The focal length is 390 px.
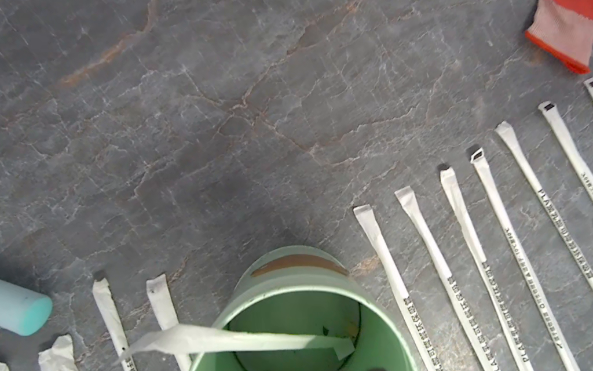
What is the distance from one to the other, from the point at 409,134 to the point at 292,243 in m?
0.134

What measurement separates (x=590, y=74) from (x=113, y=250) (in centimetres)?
44.8

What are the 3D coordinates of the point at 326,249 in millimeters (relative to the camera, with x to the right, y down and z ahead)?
(28, 50, 327)

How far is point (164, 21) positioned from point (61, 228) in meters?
0.170

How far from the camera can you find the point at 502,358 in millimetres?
326

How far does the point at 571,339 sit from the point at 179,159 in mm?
373

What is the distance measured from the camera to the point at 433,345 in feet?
1.063

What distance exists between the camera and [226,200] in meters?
0.327

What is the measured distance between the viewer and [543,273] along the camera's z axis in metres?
0.330

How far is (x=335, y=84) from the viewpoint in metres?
0.334

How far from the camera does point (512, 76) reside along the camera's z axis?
33.8cm

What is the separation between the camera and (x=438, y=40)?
1.109 feet

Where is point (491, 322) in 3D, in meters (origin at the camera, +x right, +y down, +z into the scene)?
(0.173, 0.113, 0.327)

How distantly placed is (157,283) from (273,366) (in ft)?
0.351

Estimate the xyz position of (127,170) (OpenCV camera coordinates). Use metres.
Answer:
(-0.129, -0.011, 0.326)

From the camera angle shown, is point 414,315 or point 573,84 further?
point 573,84

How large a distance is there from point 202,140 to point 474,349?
281mm

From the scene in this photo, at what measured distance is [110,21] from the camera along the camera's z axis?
0.331 metres

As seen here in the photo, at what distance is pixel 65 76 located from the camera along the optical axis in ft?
1.078
